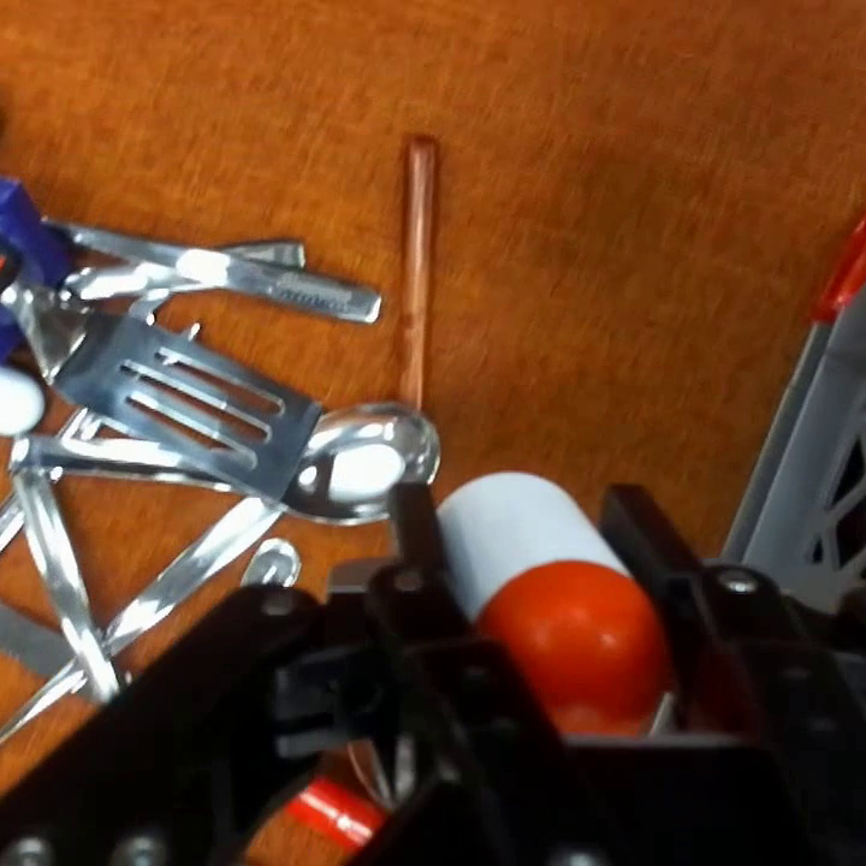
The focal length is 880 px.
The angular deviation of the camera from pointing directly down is 1 deg.
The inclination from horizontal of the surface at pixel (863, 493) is 88 deg.
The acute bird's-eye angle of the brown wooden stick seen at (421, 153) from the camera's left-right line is 88 deg.
